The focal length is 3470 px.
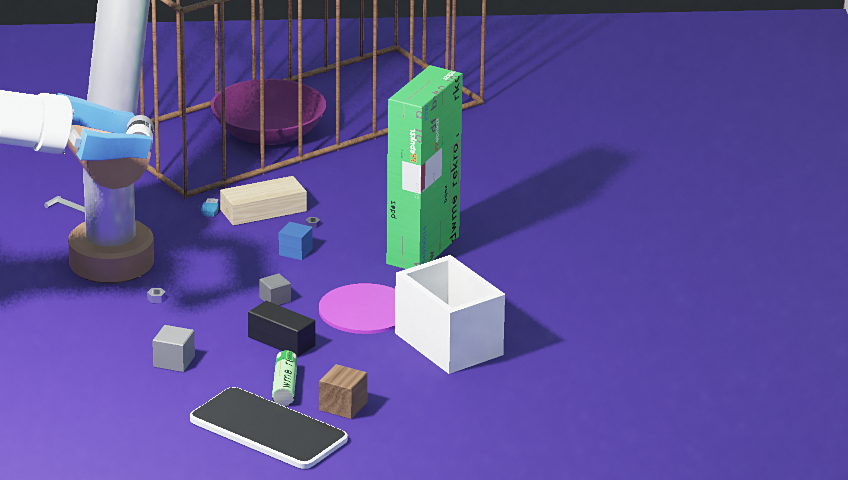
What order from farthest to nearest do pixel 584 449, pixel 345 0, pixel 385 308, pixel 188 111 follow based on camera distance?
1. pixel 345 0
2. pixel 188 111
3. pixel 385 308
4. pixel 584 449

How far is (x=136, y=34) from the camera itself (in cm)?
341.2

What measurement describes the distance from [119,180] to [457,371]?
0.396 meters

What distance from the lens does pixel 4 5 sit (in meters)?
5.643

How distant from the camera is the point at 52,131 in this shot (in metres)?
3.271

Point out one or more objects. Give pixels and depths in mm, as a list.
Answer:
- battery [285, 378]: 3321 mm
- cube [295, 240]: 3557 mm

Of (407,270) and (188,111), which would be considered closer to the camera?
(407,270)

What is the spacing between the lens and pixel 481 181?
372.0 cm

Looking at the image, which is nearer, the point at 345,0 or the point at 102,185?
the point at 102,185

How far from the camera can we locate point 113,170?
11.346 feet

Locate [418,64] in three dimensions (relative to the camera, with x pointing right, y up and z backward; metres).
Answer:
(-0.006, 0.200, -3.960)

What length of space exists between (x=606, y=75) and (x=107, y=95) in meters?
0.733

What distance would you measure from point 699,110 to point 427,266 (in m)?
0.575

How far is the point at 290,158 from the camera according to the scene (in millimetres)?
3760

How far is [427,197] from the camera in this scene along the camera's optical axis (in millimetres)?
3517

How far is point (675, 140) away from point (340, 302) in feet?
1.694

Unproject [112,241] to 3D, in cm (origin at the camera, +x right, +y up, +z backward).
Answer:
(-31.5, -0.2, -351.0)

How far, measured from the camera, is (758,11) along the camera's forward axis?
161.53 inches
